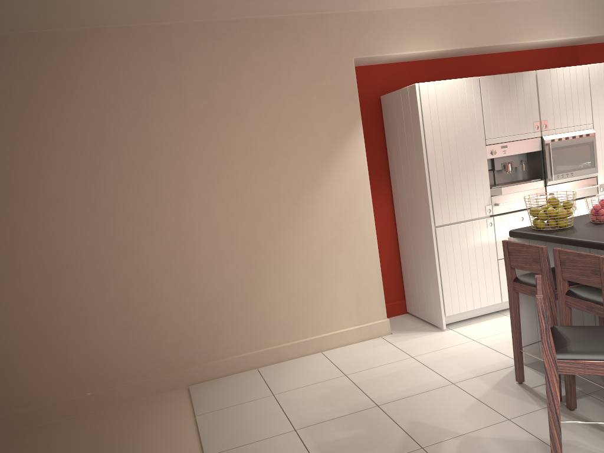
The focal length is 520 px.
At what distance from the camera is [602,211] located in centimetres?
360

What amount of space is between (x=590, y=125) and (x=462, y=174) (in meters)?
1.52

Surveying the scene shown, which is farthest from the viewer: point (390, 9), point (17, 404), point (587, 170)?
point (587, 170)

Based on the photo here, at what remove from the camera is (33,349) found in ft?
13.5

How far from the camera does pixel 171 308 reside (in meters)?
4.41

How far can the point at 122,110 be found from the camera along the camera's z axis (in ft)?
13.7

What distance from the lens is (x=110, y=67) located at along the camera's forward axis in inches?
163

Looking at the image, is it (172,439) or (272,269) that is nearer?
(172,439)

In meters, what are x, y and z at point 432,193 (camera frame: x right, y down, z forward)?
(1.18, -0.27, 4.71)

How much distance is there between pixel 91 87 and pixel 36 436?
2712 millimetres

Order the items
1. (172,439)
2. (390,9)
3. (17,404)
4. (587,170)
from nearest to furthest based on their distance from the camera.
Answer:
(172,439) → (17,404) → (390,9) → (587,170)

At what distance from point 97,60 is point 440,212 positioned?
315 cm

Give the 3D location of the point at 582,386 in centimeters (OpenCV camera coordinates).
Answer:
(188, 109, 350)

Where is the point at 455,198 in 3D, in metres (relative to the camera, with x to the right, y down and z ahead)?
(1.40, -0.23, 4.78)

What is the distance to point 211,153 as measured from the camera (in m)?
4.41

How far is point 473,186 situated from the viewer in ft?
15.8

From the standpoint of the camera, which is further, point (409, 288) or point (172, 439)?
point (409, 288)

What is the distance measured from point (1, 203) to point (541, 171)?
4.75 metres

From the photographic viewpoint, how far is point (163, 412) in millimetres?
4063

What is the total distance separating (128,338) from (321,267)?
175 centimetres

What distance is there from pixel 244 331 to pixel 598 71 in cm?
425

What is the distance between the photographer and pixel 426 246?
4.90 m

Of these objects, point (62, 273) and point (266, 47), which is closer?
point (62, 273)
